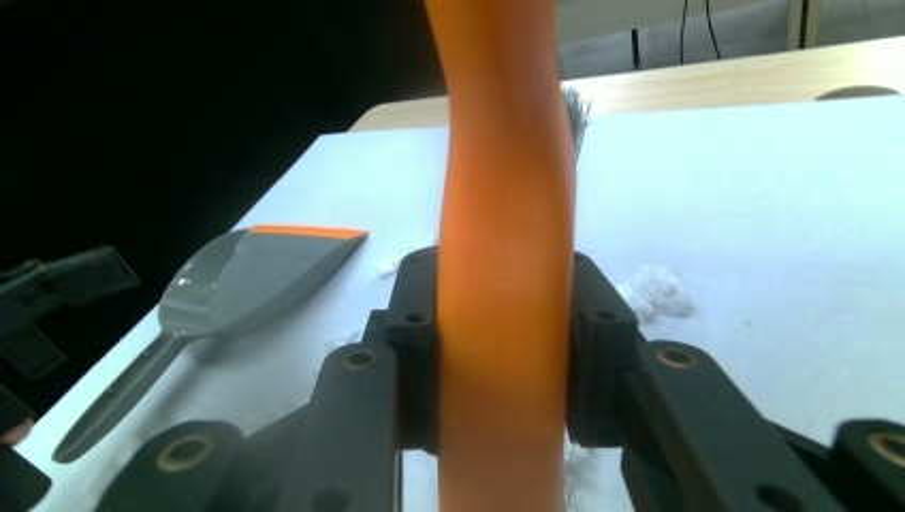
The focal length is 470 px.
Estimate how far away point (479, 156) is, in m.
0.078
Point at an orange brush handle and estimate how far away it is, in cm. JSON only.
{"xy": [504, 274], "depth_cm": 7.7}
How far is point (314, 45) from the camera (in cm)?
142.0
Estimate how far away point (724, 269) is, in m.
0.245
